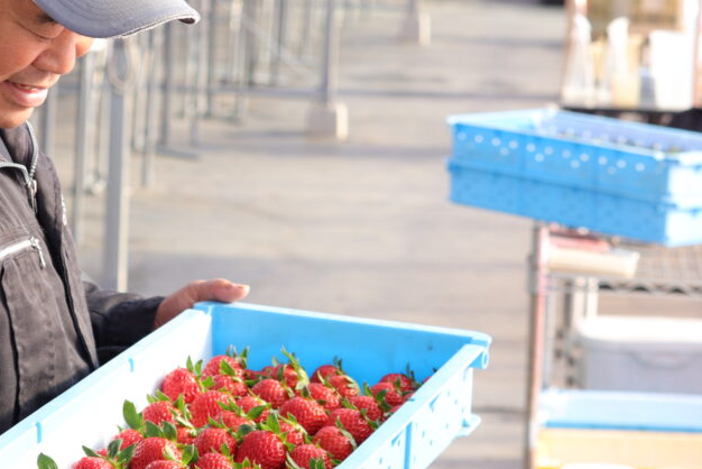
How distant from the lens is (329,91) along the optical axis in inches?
333

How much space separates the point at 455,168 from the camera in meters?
3.27

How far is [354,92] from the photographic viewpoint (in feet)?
32.6

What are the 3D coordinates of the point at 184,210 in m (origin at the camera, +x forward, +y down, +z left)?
(6.75, -0.11, 0.78)

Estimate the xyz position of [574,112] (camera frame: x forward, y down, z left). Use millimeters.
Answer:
(3620, -304, -557)

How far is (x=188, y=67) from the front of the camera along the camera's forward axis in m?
9.18

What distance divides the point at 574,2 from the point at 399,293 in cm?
159

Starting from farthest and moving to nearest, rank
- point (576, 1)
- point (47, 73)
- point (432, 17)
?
point (432, 17)
point (576, 1)
point (47, 73)

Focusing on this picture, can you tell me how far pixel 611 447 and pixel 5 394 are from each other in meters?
2.01

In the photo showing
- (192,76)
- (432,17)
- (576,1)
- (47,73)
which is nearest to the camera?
(47,73)

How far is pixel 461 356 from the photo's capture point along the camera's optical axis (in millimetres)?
1712

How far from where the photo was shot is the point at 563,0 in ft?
48.1

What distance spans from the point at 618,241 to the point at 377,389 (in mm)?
2225

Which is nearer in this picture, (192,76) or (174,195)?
(174,195)

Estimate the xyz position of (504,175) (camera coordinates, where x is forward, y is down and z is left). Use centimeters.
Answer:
(318, -13, -34)

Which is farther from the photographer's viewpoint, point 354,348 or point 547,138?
point 547,138

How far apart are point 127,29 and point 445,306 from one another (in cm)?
435

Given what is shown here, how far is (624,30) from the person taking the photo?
5.76 meters

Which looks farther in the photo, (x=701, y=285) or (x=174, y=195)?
(x=174, y=195)

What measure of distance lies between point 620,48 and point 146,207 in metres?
2.45

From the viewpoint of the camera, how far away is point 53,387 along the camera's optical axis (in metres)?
1.53

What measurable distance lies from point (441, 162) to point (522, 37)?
16.3 ft

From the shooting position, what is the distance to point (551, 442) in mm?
3188
